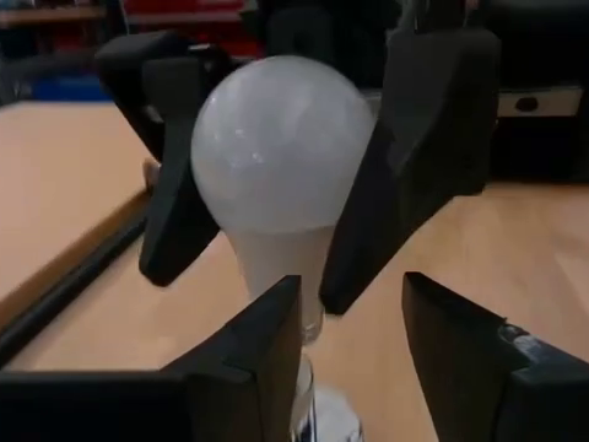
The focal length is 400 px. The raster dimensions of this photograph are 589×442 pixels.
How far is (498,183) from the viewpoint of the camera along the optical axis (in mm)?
555

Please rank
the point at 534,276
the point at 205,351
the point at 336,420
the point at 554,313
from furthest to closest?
the point at 534,276 > the point at 554,313 > the point at 336,420 > the point at 205,351

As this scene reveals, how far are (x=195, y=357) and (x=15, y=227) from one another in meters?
0.571

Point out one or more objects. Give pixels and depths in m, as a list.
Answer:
- lightbulb (282, 147): 0.095 m

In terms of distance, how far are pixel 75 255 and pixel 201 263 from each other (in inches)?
6.14

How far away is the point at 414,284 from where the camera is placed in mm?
98

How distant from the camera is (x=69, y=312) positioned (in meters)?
0.377

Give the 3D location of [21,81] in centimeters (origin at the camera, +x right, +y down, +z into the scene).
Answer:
(-203.3, -103.9, 306.9)

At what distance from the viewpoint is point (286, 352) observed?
79 mm

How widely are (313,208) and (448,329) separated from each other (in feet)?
0.138

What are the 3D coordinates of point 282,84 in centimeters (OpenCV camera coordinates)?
(-0.3, -3.3, 9.8)

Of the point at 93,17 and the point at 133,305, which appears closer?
the point at 133,305

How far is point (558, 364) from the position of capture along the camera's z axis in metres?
0.059

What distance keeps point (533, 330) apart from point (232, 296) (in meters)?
0.265

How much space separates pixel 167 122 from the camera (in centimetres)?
14.2

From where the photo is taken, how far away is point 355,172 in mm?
99

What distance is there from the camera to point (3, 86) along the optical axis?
294.9 cm

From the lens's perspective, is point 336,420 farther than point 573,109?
Yes
